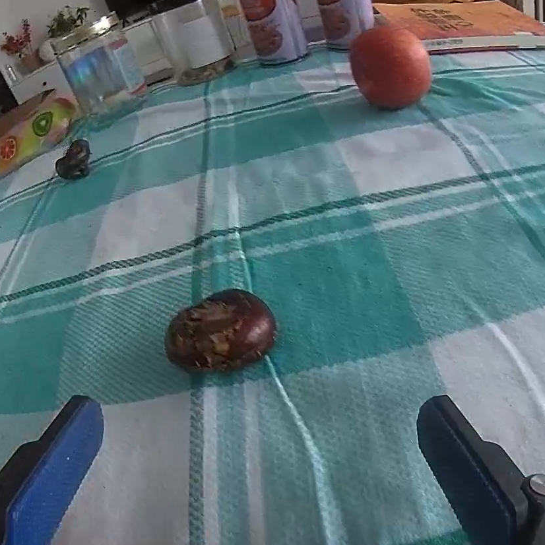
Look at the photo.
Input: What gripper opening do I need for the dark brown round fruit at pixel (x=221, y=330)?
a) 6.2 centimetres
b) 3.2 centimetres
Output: b) 3.2 centimetres
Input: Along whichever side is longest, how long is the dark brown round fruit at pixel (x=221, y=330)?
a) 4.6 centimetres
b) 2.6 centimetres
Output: a) 4.6 centimetres
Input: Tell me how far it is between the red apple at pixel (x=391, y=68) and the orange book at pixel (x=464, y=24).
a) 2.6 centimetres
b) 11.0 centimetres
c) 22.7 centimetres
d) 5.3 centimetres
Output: c) 22.7 centimetres
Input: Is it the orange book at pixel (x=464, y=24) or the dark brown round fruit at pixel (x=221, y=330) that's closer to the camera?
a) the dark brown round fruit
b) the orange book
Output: a) the dark brown round fruit
